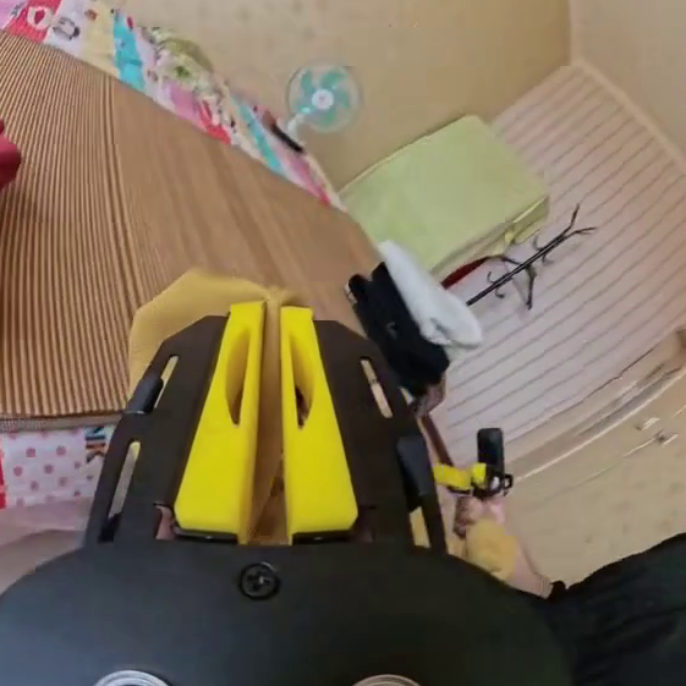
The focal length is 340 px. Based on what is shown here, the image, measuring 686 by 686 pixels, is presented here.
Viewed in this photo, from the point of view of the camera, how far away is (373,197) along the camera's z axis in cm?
244.6

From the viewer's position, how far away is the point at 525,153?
2382 millimetres

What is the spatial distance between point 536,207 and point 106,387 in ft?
8.85

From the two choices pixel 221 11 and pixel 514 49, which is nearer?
pixel 221 11

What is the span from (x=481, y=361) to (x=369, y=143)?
1.85 m

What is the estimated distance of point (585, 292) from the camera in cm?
229.8

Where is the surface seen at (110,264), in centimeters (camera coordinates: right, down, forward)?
(-29.8, -9.9, 36.8)

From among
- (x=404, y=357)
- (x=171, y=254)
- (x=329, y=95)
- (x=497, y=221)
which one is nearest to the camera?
(x=171, y=254)

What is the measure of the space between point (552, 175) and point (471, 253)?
1001 millimetres

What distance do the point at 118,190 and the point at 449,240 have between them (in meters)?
2.24

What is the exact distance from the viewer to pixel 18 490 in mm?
201

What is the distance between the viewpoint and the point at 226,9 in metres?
1.01

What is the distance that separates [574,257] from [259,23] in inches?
101.70

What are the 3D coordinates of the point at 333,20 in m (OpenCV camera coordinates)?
(0.036, -1.625, 1.275)

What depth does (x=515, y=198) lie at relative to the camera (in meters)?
2.21

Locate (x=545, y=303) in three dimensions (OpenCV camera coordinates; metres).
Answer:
(1.575, -0.266, 2.438)

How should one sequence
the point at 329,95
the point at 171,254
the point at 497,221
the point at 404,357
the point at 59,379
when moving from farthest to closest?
the point at 497,221, the point at 329,95, the point at 404,357, the point at 171,254, the point at 59,379

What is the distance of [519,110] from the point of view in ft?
7.73

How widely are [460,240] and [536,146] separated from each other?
1170mm

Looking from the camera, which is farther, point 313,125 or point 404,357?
point 313,125

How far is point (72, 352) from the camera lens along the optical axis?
277 mm

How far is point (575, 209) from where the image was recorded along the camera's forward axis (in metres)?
2.27

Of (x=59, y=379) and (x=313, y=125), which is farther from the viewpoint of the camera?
(x=313, y=125)
